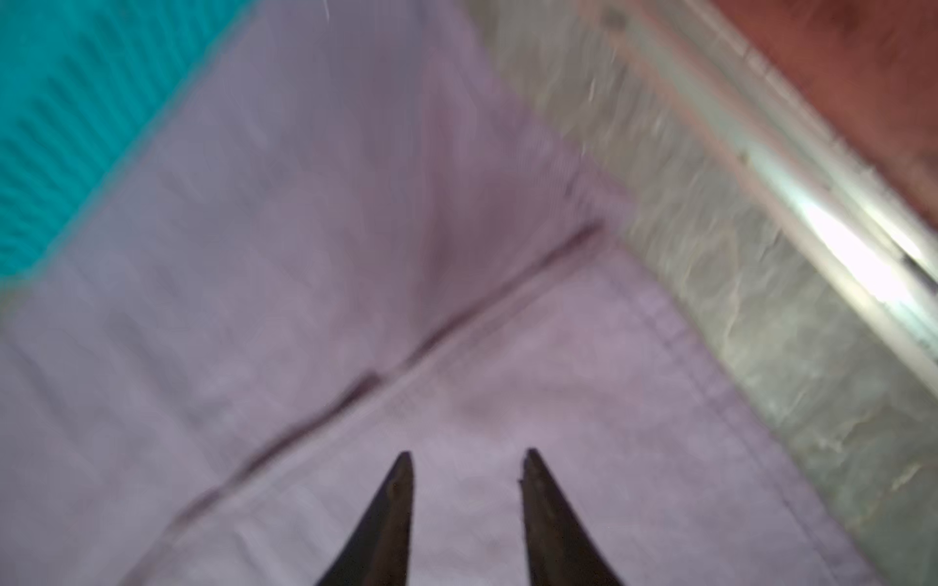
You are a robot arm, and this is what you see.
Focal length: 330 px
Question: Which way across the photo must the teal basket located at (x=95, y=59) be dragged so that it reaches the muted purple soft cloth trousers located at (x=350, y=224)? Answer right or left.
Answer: Right

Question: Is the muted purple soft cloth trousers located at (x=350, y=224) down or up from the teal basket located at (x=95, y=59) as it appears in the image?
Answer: Down

